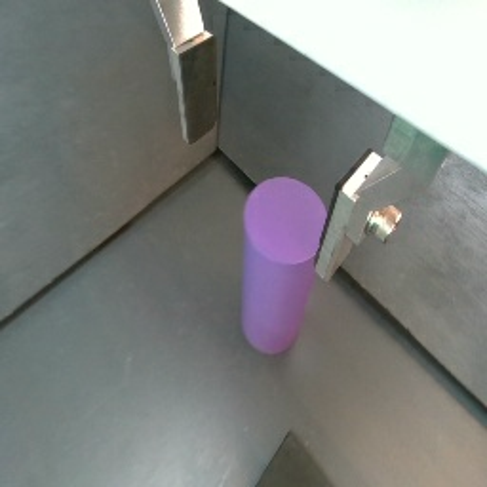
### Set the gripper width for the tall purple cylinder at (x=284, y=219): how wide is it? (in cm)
4.1 cm.

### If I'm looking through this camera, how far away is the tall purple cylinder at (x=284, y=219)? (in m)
0.175 m.

